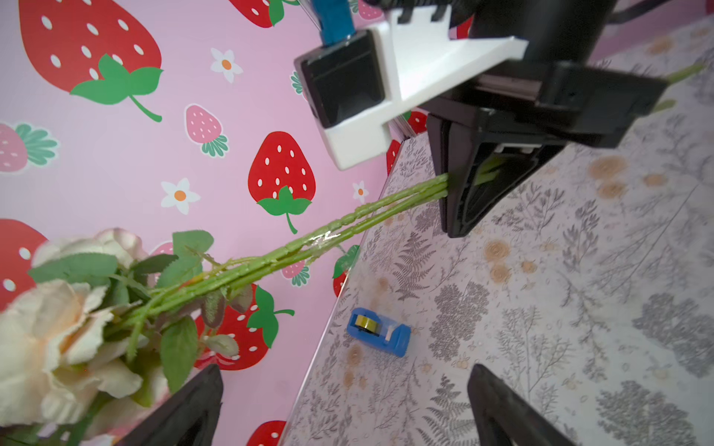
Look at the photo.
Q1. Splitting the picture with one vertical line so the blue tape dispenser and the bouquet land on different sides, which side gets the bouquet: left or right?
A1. Left

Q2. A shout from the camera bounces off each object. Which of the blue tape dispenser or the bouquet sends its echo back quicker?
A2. The bouquet

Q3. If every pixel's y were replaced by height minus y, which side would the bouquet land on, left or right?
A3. Left

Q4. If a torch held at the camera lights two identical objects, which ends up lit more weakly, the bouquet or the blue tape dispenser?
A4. The blue tape dispenser

